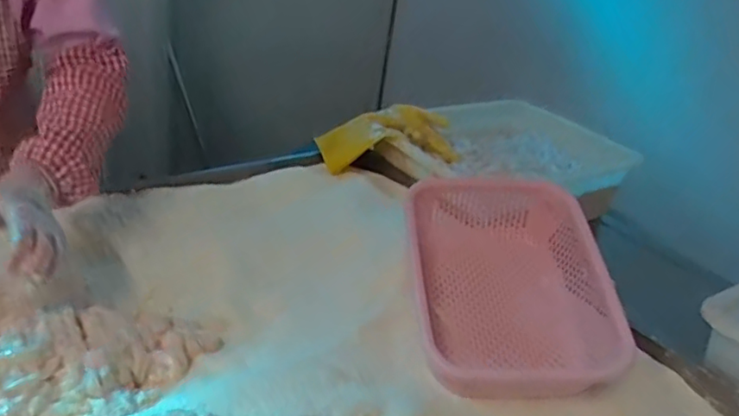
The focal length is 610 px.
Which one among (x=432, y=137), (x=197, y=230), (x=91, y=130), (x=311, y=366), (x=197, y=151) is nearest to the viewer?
(x=311, y=366)

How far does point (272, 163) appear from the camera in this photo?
121.5 centimetres

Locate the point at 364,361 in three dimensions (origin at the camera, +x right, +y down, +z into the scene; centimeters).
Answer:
(-0.6, 18.7, 74.1)

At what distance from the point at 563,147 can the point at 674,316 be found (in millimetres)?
506

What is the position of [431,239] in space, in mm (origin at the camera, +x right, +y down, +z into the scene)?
(92, 47, 910)

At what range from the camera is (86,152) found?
802 millimetres

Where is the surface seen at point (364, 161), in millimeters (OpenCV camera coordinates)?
(-10, -96, 1264)

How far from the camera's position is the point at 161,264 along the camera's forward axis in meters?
0.892

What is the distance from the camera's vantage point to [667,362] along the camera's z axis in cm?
84.0

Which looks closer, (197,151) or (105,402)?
(105,402)

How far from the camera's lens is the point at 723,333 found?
797mm

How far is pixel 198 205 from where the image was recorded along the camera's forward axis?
1048mm

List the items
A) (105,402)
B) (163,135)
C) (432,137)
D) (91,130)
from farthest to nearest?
(163,135), (432,137), (91,130), (105,402)

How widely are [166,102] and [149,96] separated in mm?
96

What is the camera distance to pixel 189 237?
96.3 cm

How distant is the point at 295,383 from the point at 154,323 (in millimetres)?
184

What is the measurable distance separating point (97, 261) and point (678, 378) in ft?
2.693

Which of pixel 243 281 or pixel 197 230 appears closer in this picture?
pixel 243 281

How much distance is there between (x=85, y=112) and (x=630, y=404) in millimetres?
791

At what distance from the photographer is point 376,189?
1159 millimetres

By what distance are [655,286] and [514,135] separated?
0.527 metres

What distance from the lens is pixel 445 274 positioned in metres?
0.908

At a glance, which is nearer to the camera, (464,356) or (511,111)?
(464,356)
